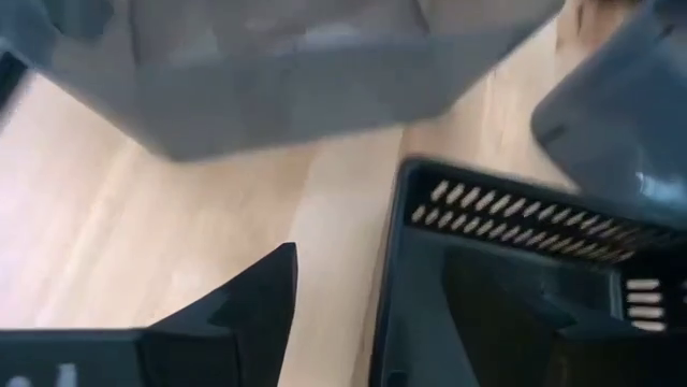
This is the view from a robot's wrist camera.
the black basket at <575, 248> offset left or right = right: 11.0 cm
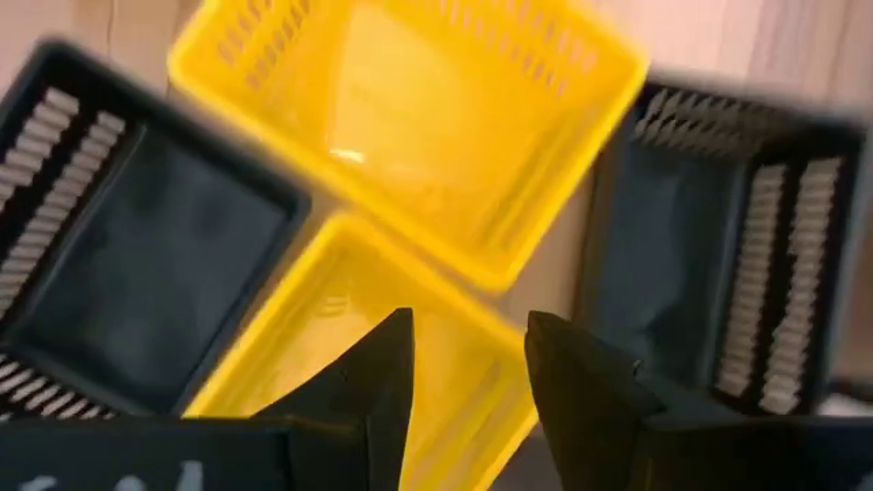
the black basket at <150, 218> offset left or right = left: 14.9 cm
